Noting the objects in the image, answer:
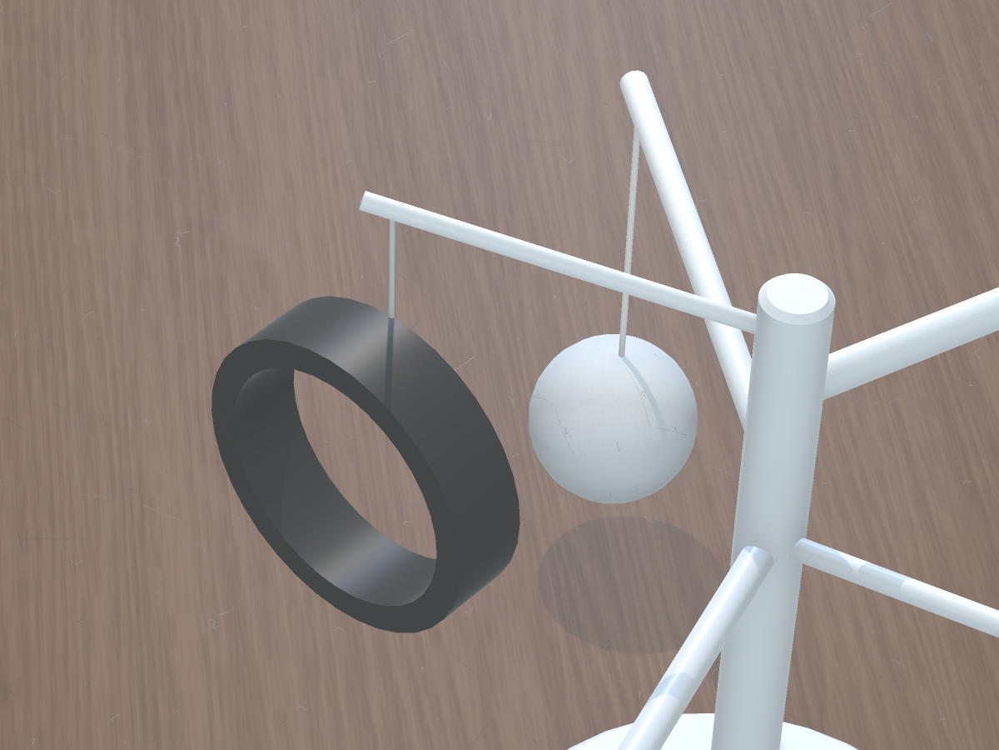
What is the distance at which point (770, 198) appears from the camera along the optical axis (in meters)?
1.35

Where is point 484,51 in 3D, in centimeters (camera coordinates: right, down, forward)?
(-0.6, -13.2, 141.4)

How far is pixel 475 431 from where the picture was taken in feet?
3.02

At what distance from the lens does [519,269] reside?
4.313ft

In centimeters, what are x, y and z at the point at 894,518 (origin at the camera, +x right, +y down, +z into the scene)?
(13.9, 5.1, 122.1)

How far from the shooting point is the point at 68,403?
1253mm

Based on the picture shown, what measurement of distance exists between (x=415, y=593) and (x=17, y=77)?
50.1cm

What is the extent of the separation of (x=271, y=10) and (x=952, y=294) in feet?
1.03

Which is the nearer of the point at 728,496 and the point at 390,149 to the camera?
the point at 728,496

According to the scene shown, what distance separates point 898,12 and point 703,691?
0.40 meters

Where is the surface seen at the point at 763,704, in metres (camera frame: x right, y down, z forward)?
(0.077, 0.095, 1.002)

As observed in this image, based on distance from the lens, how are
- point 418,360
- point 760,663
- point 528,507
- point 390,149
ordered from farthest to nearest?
point 390,149, point 528,507, point 760,663, point 418,360

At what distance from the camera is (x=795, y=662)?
3.835ft

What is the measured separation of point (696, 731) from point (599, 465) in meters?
0.09

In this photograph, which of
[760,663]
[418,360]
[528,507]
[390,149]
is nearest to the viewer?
[418,360]

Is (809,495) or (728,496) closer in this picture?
(809,495)

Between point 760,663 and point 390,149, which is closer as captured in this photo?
point 760,663

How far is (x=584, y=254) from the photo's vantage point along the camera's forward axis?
52.05 inches

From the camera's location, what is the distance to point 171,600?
1182 mm

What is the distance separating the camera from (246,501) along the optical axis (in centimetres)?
98.2

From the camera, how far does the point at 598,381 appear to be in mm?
1136

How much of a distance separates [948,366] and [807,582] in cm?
12.7
